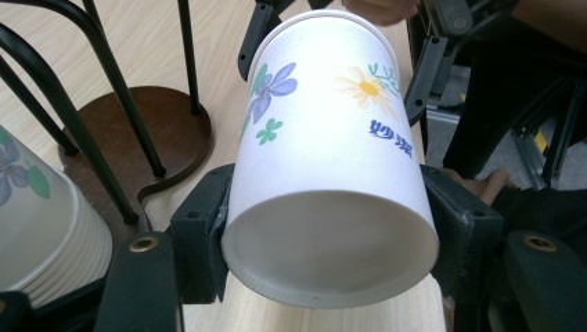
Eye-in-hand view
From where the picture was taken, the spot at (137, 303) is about 5.0 cm away.
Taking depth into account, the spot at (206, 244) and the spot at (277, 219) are 1.7 cm apart.
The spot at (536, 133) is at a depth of 132.1 cm.
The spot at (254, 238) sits 6.8 cm from the camera.
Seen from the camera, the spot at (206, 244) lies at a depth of 6.6 cm.
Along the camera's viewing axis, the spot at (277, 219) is 6.3 cm out.
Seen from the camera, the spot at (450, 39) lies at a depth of 12.6 cm.
